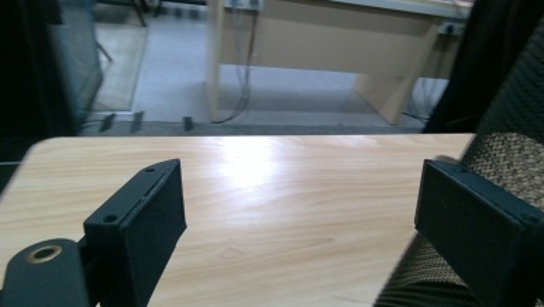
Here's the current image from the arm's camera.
the pale desk near (327, 47) range from camera (metres): 1.55
Euclidean the pale desk near (327, 47)–pixel (419, 92) (metres): 0.89
distance from camera to pixel (244, 207) (metres): 0.32
pixel (28, 61) camera depth (metres): 0.99
range to pixel (343, 13) (metres): 1.47
pixel (351, 93) observed depth (metres): 2.34
Euclidean pixel (244, 207)–pixel (28, 61) (metres): 1.07
sensor-to-pixel (109, 54) distance (metres): 2.22
